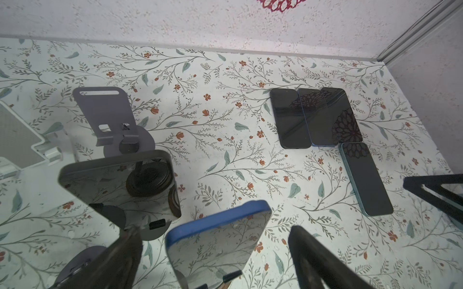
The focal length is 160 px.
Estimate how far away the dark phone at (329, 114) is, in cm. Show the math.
True size ≈ 14.2 cm
Edge pixels: (323, 88), (337, 143)
Size in pixels = √((337 − 323)² + (143 − 88)²) = 57 px
Depth = focal length × true size ÷ size in pixels = 160 × 14.2 ÷ 57 = 39.9 cm
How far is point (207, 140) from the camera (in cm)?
32.2
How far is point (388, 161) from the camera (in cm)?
37.3
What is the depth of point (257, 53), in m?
0.45
